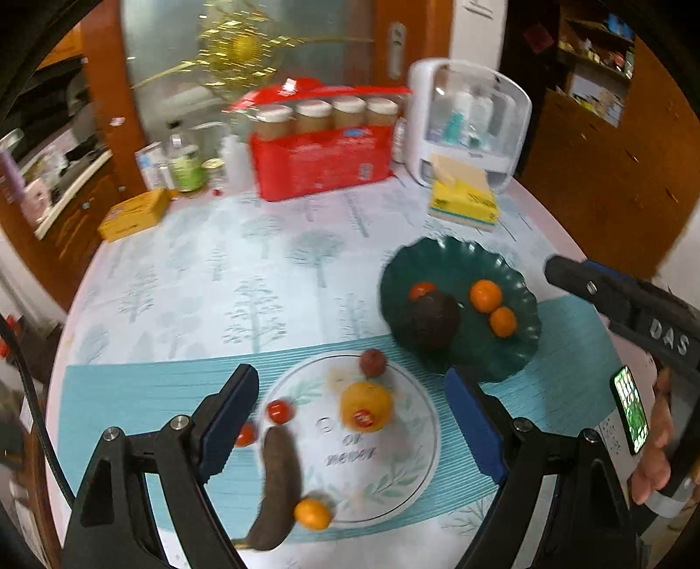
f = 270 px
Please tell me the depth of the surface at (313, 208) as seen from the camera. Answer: 48.4 cm
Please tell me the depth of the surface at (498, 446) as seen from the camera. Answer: 6.2 cm
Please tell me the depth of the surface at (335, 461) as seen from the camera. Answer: 24.0 cm
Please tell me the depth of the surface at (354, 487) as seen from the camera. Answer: 22.3 cm
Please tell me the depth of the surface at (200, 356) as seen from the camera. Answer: 30.5 cm
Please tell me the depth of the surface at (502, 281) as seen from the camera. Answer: 36.7 cm
